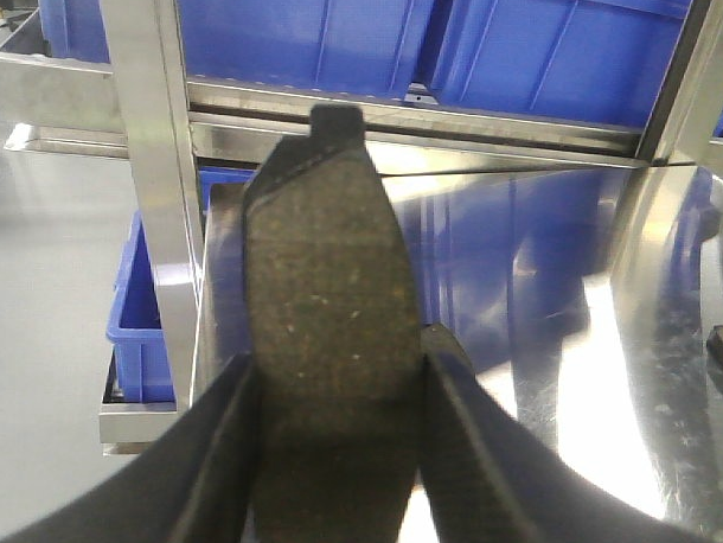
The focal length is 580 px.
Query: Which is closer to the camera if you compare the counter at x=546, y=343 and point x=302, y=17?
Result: That's the counter at x=546, y=343.
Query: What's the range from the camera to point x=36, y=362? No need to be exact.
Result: Looks like 1.47 m.
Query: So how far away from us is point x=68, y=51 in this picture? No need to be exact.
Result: That's 0.65 m.
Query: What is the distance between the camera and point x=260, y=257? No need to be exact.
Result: I'd say 0.10 m.
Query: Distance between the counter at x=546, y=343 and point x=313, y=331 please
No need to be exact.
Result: About 0.40 m, straight-line.
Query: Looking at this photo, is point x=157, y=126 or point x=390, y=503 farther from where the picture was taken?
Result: Point x=157, y=126.
